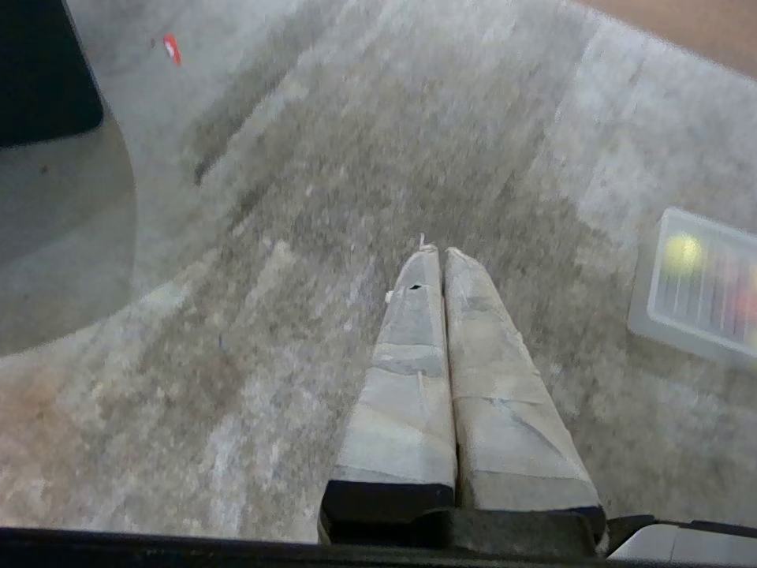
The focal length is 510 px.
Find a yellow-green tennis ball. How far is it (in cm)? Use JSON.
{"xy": [684, 247], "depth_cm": 73.0}
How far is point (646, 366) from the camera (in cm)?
72.1
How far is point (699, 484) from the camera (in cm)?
66.9
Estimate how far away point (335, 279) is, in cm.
73.3
